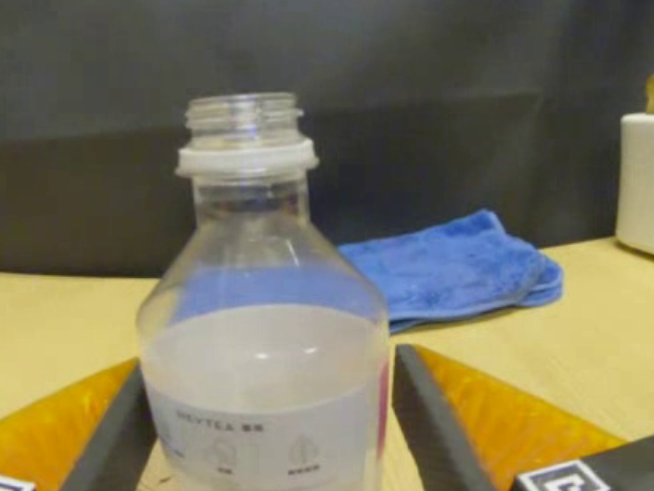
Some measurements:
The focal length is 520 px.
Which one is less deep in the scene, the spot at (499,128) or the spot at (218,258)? the spot at (218,258)
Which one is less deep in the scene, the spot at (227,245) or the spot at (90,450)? the spot at (90,450)
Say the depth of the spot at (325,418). 12.1 cm
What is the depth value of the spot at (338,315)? 12.6 cm
